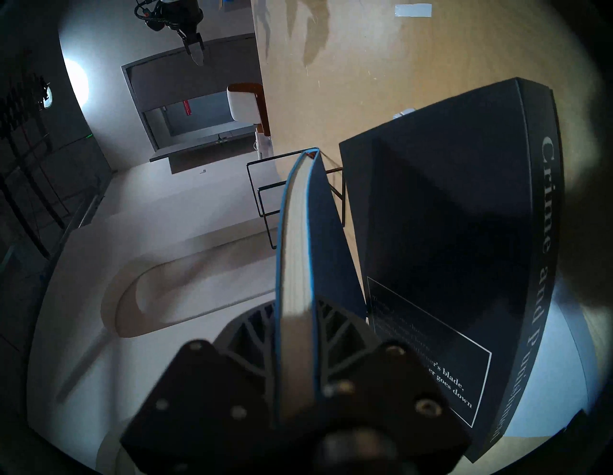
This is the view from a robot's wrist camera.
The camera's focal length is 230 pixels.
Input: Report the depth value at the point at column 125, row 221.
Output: Somewhere near 224 centimetres.
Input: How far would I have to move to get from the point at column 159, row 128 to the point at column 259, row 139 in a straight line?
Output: I'd say 381 centimetres.
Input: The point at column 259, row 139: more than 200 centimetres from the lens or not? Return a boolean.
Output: True
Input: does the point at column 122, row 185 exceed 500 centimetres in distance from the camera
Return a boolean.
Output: False
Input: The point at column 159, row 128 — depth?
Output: I'd estimate 483 centimetres.
